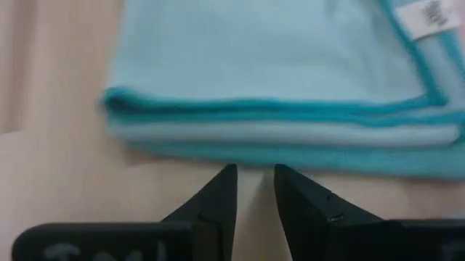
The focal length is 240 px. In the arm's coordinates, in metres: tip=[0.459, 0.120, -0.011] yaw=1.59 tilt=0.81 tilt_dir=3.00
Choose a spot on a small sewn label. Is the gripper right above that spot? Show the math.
Small sewn label: at (429, 17)
Spot straight below the gripper: (255, 172)
Gap right in the image ≈ 0.102 m
Gap up in the image ≈ 0.091 m
Image right, in the arm's axes = (cos(yaw), sin(yaw)) = (cos(1.59), sin(1.59)) = (-0.019, 1.000)
Image up, in the arm's axes = (-sin(yaw), cos(yaw)) = (-1.000, -0.019)
Move = gap right × image right + gap up × image up = 0.102 × (-0.019, 1.000) + 0.091 × (-1.000, -0.019) = (-0.093, 0.100) m
New position = tip + move = (0.459, 0.120) + (-0.093, 0.100) = (0.366, 0.220) m
Length of the move = √((-0.093)² + 0.100²) = 0.137 m
Lined up (within 0.02 m)? 0.137 ≥ 0.02, so no
